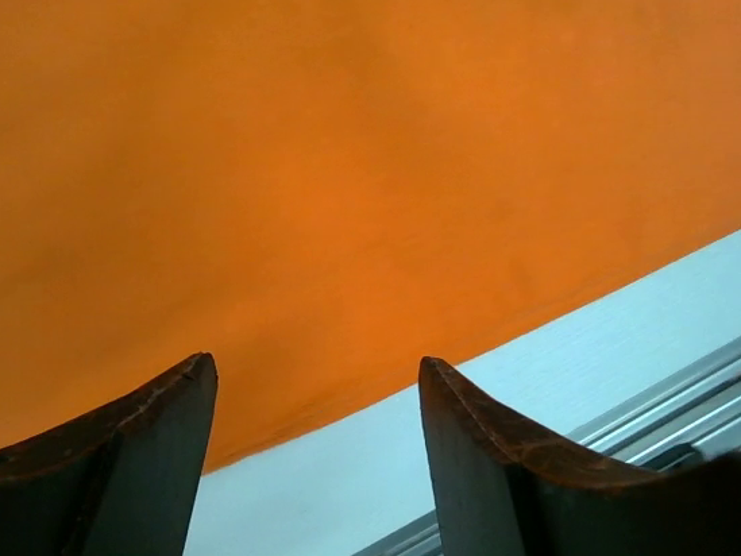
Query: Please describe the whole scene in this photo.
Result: Two dark gripper fingers reach in from the bottom of the view. Beyond them, a plain orange surface fills most of the picture, with a pale, bluish-white strip running diagonally beneath it. Some grey metal-looking rails show in the lower right.
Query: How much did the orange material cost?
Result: The photo doesn't show its price, so I can't tell.
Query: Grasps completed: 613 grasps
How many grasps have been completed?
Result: 613 grasps
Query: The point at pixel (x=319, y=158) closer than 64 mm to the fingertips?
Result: No.
